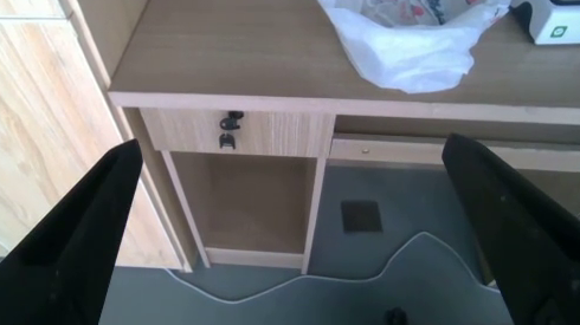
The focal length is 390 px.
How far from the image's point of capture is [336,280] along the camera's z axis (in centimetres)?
108.3

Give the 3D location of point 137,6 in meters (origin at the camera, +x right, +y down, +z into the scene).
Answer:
(-0.244, -0.251, 0.615)

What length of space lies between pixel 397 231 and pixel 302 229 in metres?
0.32

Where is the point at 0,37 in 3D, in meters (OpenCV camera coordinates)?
(-0.355, -0.154, 0.454)

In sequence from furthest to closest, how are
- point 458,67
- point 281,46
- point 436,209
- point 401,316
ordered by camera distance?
point 436,209 > point 401,316 > point 281,46 > point 458,67

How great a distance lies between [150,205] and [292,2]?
45.4cm

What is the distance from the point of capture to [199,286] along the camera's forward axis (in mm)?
1046

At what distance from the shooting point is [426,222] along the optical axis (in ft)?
3.96

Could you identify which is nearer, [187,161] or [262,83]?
[262,83]

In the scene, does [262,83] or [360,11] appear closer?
[262,83]

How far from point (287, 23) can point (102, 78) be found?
0.967 feet

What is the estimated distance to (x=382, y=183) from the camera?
1.28 m

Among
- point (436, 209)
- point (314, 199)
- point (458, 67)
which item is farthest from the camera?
point (436, 209)

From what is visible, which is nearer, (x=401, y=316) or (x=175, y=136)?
(x=175, y=136)

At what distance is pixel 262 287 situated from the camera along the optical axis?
3.466ft

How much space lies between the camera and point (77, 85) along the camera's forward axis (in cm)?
51.4

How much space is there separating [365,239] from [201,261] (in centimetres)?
47.2

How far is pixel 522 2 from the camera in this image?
634mm

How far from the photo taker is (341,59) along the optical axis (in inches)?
22.76

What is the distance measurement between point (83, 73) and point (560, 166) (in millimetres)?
715

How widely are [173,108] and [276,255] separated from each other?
56.7 centimetres

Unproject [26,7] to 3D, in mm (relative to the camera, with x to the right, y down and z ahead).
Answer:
(-301, -177, 426)

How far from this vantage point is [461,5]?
2.105ft
